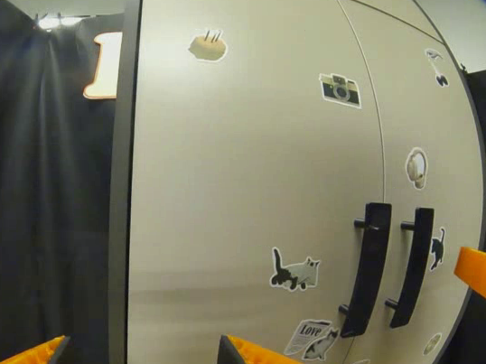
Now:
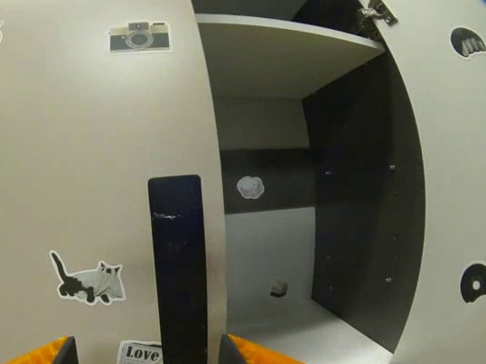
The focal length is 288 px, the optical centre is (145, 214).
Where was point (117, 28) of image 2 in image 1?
[326, 77]
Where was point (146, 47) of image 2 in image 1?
[346, 100]
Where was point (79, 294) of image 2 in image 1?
[285, 282]
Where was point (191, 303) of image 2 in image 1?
[373, 285]
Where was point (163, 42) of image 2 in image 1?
[355, 99]
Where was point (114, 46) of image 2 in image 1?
[326, 93]
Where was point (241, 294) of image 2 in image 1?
hidden
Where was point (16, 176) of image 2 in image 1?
[254, 181]
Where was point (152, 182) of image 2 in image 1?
[369, 204]
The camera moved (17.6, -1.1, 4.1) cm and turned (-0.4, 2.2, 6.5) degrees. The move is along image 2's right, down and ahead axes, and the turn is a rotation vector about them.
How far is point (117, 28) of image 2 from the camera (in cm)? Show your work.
Same point in image 1: (326, 77)
Lens distortion: too large to triangulate
Depth: about 18.4 cm
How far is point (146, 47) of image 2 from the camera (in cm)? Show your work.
Same point in image 1: (346, 100)
Lens distortion: too large to triangulate
Depth: about 18.4 cm
